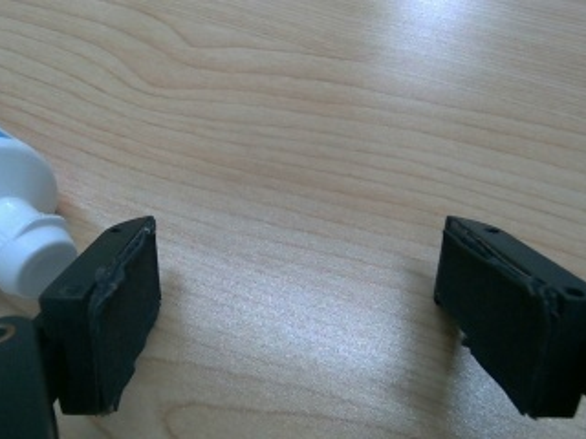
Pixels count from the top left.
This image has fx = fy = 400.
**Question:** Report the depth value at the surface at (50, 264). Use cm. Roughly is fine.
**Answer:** 8 cm

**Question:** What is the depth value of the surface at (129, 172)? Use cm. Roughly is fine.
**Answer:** 12 cm

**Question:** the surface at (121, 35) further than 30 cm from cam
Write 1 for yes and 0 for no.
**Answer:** 0

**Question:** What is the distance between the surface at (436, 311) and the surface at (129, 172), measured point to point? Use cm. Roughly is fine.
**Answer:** 10 cm

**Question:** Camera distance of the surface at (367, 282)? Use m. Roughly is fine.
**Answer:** 0.11 m

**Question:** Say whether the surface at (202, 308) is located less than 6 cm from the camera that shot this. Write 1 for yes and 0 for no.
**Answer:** 0

